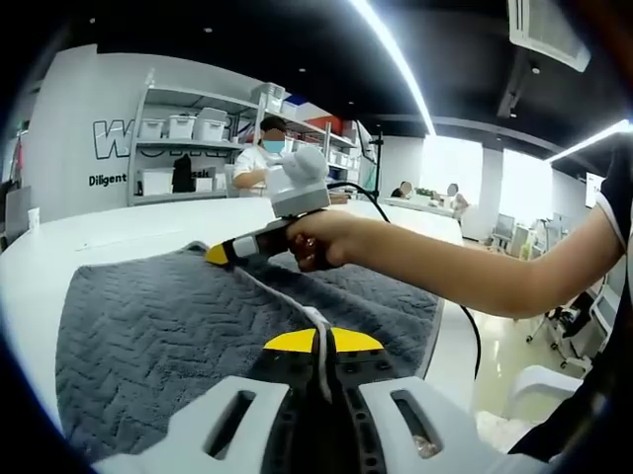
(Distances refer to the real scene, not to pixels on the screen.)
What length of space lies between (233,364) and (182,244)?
12.17 inches

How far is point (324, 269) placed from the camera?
254 mm

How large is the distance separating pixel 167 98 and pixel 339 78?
2.678 meters

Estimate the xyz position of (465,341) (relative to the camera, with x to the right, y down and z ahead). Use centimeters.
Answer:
(14.5, 10.4, 15.2)

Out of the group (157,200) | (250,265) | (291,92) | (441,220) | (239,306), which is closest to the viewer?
(239,306)

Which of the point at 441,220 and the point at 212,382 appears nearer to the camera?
the point at 212,382

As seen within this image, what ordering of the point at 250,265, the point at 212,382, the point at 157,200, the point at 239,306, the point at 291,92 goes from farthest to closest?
1. the point at 291,92
2. the point at 157,200
3. the point at 250,265
4. the point at 239,306
5. the point at 212,382

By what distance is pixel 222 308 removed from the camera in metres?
0.174

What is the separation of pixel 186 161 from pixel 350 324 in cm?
258.7

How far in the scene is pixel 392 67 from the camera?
2.273m

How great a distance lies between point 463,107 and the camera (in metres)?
2.933

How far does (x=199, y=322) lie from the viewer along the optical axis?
150 mm

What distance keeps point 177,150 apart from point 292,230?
2787 millimetres

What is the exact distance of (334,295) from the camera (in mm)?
222

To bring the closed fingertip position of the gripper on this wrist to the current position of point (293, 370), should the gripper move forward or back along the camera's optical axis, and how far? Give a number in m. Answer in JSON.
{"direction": "back", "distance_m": 0.055}

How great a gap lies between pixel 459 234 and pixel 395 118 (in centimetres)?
473.5

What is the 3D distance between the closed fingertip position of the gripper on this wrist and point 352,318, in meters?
0.077

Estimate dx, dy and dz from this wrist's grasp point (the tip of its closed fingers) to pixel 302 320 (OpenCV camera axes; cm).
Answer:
(-1.2, 1.8, 3.8)

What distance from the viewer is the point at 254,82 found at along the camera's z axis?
2.592 m

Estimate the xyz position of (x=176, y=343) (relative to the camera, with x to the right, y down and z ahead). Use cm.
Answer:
(-11.3, 8.3, 12.0)

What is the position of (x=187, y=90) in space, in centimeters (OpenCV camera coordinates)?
(-138.6, -153.5, 144.5)

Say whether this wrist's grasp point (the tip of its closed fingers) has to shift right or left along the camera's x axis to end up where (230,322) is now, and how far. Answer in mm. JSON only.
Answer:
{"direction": "left", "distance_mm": 75}

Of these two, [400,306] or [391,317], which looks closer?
[391,317]

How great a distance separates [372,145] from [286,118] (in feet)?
4.779

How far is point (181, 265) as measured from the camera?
0.780 ft

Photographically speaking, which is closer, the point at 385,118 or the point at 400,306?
the point at 400,306

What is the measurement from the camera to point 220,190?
7.749ft
